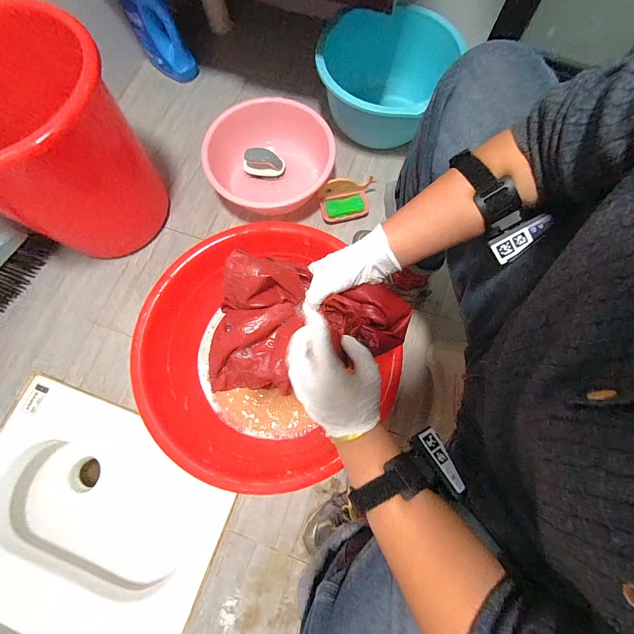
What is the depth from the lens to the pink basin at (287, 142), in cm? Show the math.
Opposite edges: (201, 156), (335, 156)
Real span across the view: about 35.2 cm
Span in the image = 335 - 201 = 134 px
Focal length: about 290 px
Depth = focal length * real span / span in the image = 290 * 35.2 / 134 = 76.2 cm
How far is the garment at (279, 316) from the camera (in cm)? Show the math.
Opposite edges: (218, 324), (409, 324)
Real span across the view: about 22.6 cm
Span in the image = 409 - 218 = 191 px
Depth = focal length * real span / span in the image = 290 * 22.6 / 191 = 34.3 cm
